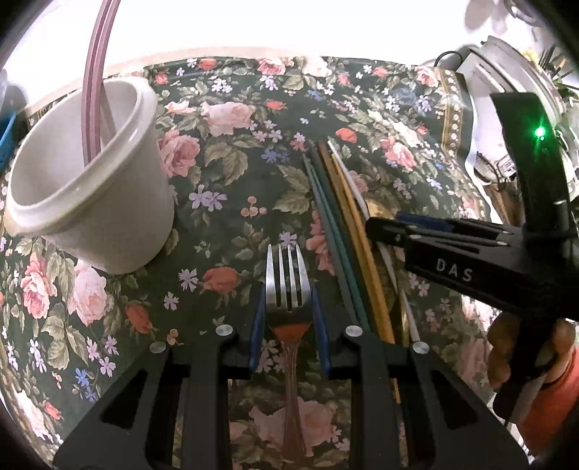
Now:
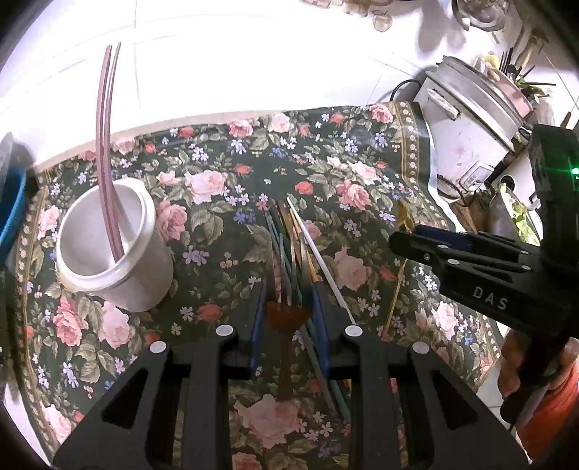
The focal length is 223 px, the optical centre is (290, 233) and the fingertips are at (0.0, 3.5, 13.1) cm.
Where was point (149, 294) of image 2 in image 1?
[136, 246]
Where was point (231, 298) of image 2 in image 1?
[254, 261]
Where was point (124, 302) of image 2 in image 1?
[102, 260]
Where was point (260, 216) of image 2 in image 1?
[296, 157]
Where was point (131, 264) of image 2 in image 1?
[96, 181]
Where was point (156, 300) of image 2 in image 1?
[146, 258]
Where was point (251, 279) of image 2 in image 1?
[283, 235]
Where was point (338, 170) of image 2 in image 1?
[381, 124]
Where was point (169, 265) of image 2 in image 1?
[169, 207]
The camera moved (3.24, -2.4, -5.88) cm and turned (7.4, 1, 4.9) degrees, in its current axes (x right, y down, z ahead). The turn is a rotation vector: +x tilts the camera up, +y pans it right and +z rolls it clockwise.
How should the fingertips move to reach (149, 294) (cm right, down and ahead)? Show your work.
In image 1: (136, 246)
Lens distortion: too large to triangulate
Depth by eye ~ 15.4 cm
Right of the camera ~ -11.7 cm
Down from the camera ~ 5.1 cm
From the fingertips = (right, down, depth) - fingertips = (-11.7, 5.1, 15.4) - (0.0, 3.5, 13.1) = (-11.7, 1.6, 2.3) cm
Between the fingers? no
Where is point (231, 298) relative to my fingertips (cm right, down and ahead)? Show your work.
In image 1: (254, 261)
Lens distortion: too large to triangulate
Depth by eye ~ 20.3 cm
Right of the camera ~ -5.6 cm
Down from the camera ~ 6.3 cm
From the fingertips = (right, down, depth) - fingertips = (-5.6, 6.3, 20.3) - (0.0, 3.5, 13.1) = (-5.6, 2.8, 7.2) cm
Between the fingers? no
